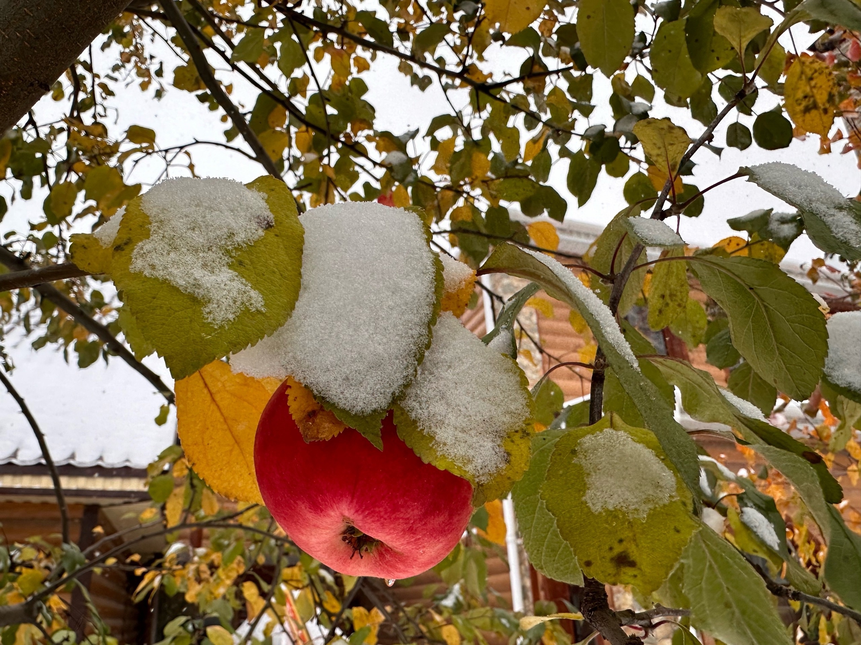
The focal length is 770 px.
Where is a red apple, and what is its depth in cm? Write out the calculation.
Location: (357, 497)
Edges: (254, 449), (455, 542)
Apparent span = √((455 − 254)² + (542 − 449)²) = 221 px
True span ≈ 7.3 cm
Depth = focal length × true span / apparent span = 770 × 7.3 / 221 = 25.4 cm
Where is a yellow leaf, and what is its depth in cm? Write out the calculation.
Location: (221, 427)
Edges: (214, 362), (230, 498)
Apparent span = √((230 − 214)² + (498 − 362)²) = 137 px
True span ≈ 5.0 cm
Depth = focal length × true span / apparent span = 770 × 5.0 / 137 = 28.1 cm
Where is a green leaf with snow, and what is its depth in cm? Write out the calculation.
Location: (609, 346)
Edges: (506, 243), (697, 489)
Apparent span = √((697 − 506)² + (489 − 243)²) = 311 px
True span ≈ 8.5 cm
Depth = focal length × true span / apparent span = 770 × 8.5 / 311 = 21.0 cm
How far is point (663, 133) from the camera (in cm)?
33.0
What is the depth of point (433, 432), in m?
0.211
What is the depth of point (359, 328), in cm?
20.5
